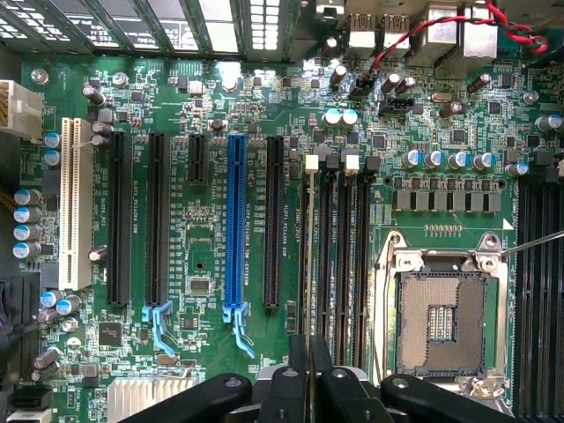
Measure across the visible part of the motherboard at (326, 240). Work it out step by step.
Actual size ~ 27.1 cm
Endpoints: (19, 238), (515, 242)
Size in the image = sqrt((515 - 19)**2 + (242 - 238)**2) = 496 px
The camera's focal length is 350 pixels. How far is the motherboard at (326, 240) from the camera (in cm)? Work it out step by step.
Distance = focal length * actual size / size in the image = 350 * 27.1 / 496 = 19.1 cm
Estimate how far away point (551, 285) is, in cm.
19.8
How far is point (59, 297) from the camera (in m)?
0.18
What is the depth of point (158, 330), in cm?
17.6
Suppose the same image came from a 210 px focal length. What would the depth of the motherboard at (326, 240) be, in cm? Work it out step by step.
Distance = focal length * actual size / size in the image = 210 * 27.1 / 496 = 11.5 cm
